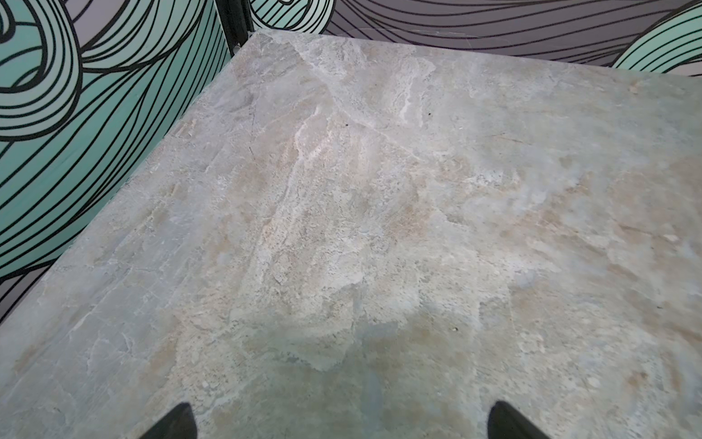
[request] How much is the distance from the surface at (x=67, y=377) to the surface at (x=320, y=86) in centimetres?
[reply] 28.5
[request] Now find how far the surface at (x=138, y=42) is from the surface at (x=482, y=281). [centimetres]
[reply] 35.8
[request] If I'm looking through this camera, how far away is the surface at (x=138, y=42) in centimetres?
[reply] 29.2
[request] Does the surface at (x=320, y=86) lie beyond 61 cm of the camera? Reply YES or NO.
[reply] NO
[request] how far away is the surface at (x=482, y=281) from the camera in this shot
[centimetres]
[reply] 18.6
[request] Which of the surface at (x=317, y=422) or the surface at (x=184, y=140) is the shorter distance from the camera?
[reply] surface at (x=317, y=422)
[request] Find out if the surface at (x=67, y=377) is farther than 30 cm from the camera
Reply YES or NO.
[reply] NO
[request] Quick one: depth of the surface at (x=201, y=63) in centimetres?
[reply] 37.8
